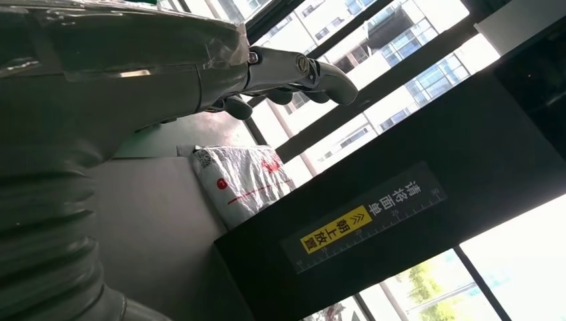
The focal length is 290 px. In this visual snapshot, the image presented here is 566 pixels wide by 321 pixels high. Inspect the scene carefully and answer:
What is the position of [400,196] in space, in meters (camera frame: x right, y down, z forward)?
(0.139, 0.041, 0.341)

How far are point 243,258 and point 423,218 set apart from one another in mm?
244

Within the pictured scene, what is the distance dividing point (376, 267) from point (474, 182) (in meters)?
0.148

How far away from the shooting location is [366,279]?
35.5 centimetres

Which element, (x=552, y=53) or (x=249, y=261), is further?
(x=249, y=261)

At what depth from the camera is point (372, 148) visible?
0.354 meters

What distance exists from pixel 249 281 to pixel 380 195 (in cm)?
21.9

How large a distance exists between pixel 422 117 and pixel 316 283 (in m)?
0.245

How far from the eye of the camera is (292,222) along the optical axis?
1.269 ft

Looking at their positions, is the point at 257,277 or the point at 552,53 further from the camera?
the point at 257,277

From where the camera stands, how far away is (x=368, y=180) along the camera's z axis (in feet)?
1.163

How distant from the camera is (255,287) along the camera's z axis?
0.408 meters

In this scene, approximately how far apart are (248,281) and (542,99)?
41.0 cm

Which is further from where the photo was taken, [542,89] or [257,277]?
[257,277]

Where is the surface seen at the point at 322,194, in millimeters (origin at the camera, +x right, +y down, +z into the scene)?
(50, 42, 374)

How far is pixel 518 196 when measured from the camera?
30.1cm

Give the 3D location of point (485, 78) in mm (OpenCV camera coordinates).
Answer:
(220, -90, 311)

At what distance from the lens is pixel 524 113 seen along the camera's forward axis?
29.8 cm

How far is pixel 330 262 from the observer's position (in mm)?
370

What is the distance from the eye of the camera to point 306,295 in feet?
1.253

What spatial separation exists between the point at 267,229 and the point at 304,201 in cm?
6.6
